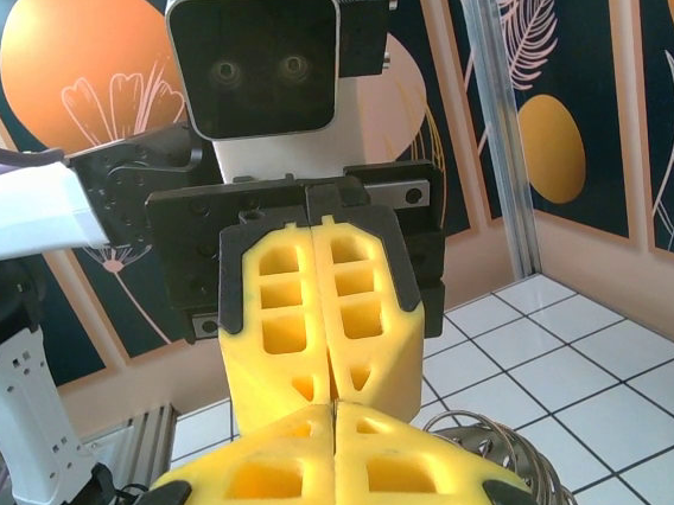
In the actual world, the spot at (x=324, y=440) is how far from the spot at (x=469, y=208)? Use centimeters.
Just about 84.2 cm.
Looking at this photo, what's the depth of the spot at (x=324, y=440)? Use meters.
Approximately 0.074 m.
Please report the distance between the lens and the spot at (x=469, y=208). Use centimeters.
That's 87.2 cm.
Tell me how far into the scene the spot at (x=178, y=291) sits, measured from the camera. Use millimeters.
Roughly 164 mm from the viewpoint.
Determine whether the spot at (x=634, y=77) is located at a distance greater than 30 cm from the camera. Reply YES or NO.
YES
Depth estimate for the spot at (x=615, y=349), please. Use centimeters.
Depth: 63.4 cm.
